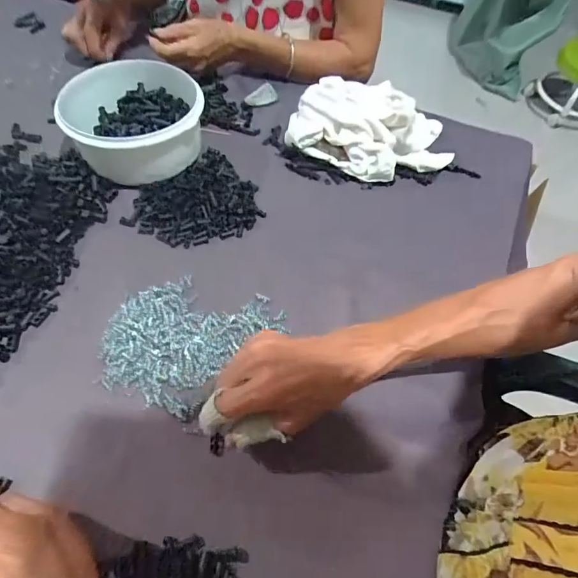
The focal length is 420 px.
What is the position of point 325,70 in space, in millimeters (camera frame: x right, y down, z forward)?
(59, -358, 682)

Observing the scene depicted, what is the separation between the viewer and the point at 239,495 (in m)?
0.328

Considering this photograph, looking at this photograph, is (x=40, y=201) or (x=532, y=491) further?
(x=40, y=201)

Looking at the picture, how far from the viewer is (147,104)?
0.513 m

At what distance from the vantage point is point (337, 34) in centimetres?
62.6

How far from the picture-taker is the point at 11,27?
0.727 m

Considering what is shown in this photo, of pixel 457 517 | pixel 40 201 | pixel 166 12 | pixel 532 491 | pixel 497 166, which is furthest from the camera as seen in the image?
pixel 166 12

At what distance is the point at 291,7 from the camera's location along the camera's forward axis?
63.0 cm

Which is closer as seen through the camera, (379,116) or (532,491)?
(532,491)

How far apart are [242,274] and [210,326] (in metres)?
0.077

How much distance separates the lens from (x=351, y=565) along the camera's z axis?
1.006 feet

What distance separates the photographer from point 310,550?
1.024ft

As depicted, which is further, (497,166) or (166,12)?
(166,12)

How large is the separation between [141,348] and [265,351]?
14.0cm

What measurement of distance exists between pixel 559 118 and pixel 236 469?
1.699 m

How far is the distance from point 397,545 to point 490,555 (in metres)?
0.064

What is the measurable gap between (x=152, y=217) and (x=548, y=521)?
0.442 metres

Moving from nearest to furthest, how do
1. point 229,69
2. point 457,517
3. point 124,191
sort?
point 457,517
point 124,191
point 229,69

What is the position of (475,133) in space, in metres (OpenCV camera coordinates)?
(0.259, -0.217, 0.579)

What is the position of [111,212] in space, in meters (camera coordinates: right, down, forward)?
(-0.205, -0.088, 0.482)

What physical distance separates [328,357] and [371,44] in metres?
0.570

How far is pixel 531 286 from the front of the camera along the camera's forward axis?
33.5 cm

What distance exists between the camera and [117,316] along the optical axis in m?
0.399
